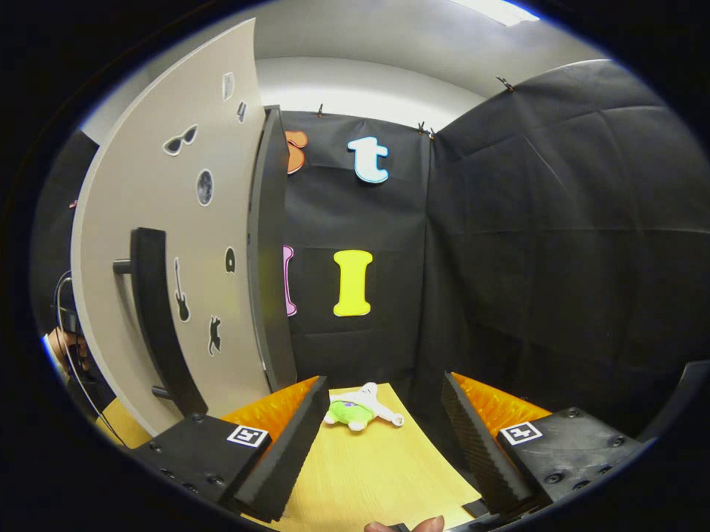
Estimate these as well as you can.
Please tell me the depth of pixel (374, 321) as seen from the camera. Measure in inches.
~42.8 inches.

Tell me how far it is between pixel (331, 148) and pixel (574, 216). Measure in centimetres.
~98.7 centimetres.

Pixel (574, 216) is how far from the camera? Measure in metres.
~0.411 metres.

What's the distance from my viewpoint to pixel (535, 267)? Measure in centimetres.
~55.0 centimetres.

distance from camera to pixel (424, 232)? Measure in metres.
~1.145 metres.

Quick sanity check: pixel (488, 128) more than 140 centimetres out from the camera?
No.

